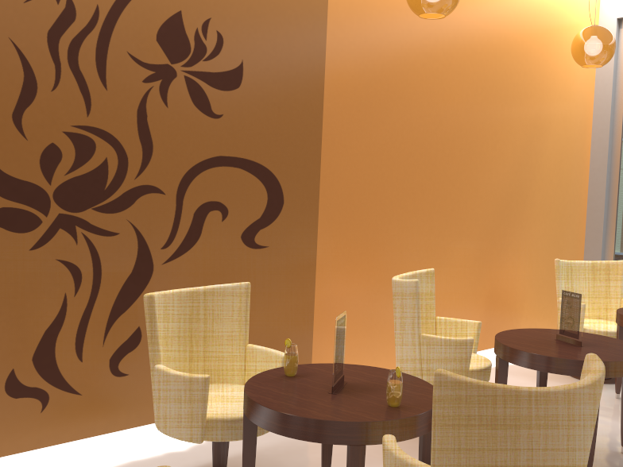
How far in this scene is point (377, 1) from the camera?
526cm

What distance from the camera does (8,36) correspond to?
11.6 ft

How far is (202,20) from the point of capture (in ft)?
14.0

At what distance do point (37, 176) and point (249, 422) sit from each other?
172cm

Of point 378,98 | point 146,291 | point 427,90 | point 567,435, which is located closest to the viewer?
point 567,435

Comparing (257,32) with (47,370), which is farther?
(257,32)

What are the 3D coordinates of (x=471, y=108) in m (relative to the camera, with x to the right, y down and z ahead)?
(1.41, -1.10, 6.15)

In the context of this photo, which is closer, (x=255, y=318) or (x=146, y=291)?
(x=146, y=291)

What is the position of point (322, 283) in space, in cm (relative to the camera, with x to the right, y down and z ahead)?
(8, 36, 512)

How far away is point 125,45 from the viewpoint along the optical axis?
3.96 meters

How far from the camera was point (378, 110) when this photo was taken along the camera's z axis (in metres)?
5.37

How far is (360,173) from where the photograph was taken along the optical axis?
529 centimetres

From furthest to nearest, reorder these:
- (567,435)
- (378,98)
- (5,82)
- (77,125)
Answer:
(378,98) > (77,125) > (5,82) > (567,435)

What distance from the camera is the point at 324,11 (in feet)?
16.1

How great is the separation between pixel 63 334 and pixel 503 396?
258 centimetres

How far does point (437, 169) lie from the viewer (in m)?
5.90

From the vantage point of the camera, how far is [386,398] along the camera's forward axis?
293 cm

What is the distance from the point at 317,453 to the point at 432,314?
4.51ft

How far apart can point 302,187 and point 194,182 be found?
2.88 feet

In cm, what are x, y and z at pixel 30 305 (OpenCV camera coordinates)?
(-147, 38, 373)

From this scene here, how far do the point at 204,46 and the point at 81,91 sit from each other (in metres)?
0.85

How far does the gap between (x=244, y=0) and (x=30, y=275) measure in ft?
6.97

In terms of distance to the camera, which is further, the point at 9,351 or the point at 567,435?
the point at 9,351
